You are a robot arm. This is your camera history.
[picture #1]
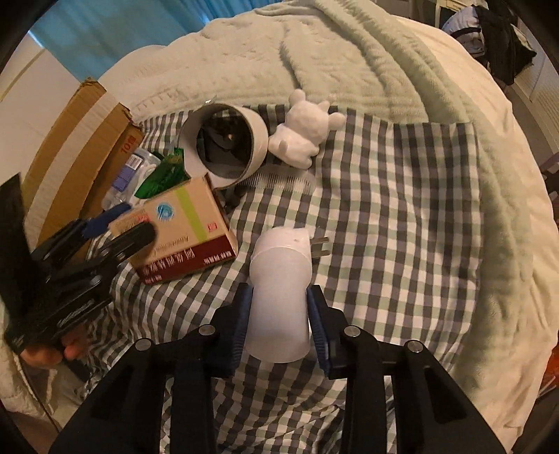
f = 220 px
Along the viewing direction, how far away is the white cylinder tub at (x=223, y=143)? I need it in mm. 193
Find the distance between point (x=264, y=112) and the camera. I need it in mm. 197
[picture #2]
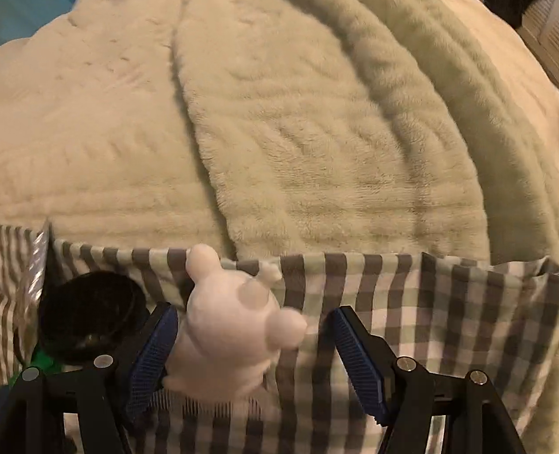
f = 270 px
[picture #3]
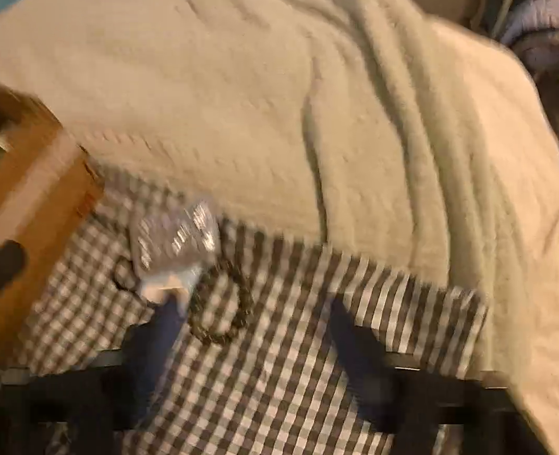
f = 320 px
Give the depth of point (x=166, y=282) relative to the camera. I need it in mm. 298
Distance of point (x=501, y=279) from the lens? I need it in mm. 262
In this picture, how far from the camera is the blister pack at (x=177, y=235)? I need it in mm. 310
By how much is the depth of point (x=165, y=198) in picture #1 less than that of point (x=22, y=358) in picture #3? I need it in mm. 97
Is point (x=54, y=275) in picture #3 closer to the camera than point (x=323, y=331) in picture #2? No.
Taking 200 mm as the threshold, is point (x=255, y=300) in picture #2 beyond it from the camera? No.
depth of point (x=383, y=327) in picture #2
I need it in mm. 117
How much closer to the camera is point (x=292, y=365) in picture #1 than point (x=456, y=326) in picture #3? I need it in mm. 110
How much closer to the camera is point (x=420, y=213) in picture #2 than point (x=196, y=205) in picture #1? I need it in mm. 23
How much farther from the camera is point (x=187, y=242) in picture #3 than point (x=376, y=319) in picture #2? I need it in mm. 190
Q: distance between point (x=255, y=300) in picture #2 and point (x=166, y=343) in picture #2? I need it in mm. 40
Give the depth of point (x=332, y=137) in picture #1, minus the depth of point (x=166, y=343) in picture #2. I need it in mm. 91
